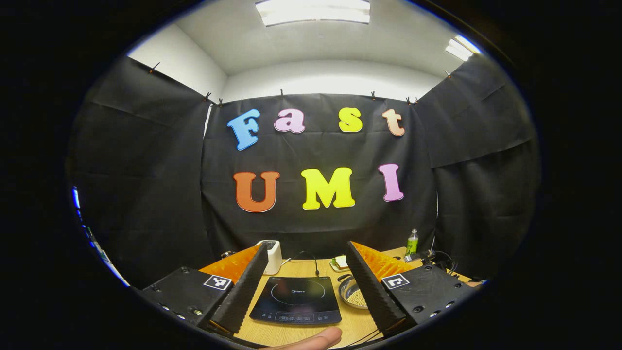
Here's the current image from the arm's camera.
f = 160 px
Question: Check: point (314, 90) nearer than 60 in to camera?
Answer: Yes

Question: Where along the depth axis is point (247, 92), counting from the camera?
Answer: I'd estimate 64.0 in.

Question: Estimate the distance from the camera to point (431, 148).
Answer: Point (431, 148) sits about 37.0 in away.

Question: At what distance from the camera does point (220, 131) appear?
Answer: It's about 40.0 in away.

Question: How far away from the viewer does point (382, 169) sit?
Answer: Depth: 38.8 in.

